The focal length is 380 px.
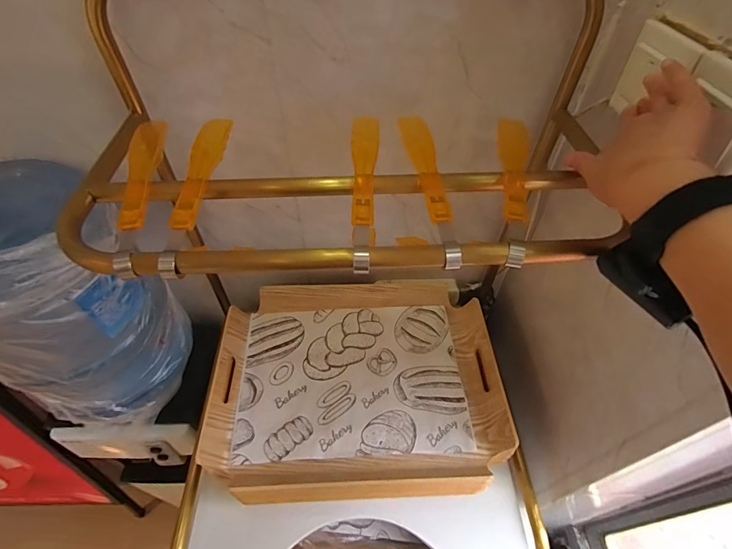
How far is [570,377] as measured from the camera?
1.823 ft

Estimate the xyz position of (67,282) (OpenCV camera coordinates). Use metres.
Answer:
(-0.335, 0.009, 0.431)

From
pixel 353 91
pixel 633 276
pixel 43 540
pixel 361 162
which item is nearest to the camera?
pixel 633 276

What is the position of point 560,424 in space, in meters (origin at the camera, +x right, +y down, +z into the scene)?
(0.296, 0.228, 0.585)

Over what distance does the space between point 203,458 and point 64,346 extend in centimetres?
22.7

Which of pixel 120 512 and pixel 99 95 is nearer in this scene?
pixel 99 95

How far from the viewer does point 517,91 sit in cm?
49.5

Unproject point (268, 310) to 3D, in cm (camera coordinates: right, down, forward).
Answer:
(-17.6, 6.5, 69.7)

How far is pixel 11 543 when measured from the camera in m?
1.18

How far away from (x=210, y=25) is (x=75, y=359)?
449 mm

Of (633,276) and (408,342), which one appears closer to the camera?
(633,276)

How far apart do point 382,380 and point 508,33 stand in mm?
503

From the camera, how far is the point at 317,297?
701 millimetres

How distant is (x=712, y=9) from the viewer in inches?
12.76

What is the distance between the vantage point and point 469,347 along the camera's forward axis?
25.71 inches

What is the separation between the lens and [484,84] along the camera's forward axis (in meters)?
0.49

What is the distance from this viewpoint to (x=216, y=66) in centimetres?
46.2

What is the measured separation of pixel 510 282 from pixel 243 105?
0.57 metres

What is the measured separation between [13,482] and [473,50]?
1408 mm

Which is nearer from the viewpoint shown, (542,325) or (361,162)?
(361,162)

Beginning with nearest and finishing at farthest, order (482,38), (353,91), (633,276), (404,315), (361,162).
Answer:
(633,276)
(361,162)
(482,38)
(353,91)
(404,315)

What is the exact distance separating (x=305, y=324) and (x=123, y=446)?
15.58 inches

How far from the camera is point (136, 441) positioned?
2.252 ft
